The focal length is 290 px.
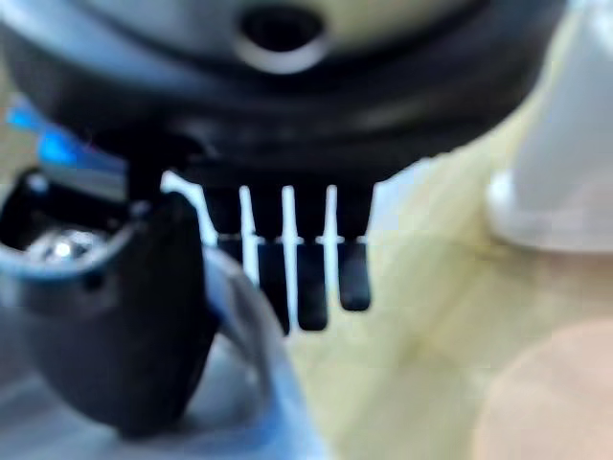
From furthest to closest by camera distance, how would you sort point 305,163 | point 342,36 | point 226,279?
point 226,279, point 305,163, point 342,36

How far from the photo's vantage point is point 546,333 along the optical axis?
0.510 feet

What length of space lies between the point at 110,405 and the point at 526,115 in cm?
29.5

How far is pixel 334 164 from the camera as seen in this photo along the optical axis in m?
0.065

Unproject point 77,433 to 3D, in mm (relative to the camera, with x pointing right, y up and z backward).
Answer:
(-66, -56, -83)

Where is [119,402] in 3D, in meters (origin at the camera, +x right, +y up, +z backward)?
(-0.046, -0.040, -0.072)

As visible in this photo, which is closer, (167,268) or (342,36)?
(342,36)

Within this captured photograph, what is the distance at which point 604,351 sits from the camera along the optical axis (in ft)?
0.447

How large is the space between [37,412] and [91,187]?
77 mm

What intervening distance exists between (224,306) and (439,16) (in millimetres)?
87

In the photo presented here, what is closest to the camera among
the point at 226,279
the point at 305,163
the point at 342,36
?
the point at 342,36

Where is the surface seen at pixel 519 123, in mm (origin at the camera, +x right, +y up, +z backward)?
(165, 90, -220)

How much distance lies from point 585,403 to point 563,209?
0.098 meters

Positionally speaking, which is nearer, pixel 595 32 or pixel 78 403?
pixel 78 403

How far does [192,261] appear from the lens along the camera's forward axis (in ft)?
0.252

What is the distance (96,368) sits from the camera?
65 millimetres

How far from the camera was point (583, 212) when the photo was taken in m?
0.148

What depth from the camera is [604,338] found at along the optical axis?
13.8 cm

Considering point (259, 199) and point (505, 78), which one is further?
point (259, 199)

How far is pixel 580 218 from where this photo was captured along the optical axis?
0.151 metres

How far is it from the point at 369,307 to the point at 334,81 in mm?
85

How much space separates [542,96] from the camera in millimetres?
216

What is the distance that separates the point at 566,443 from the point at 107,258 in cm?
19.6
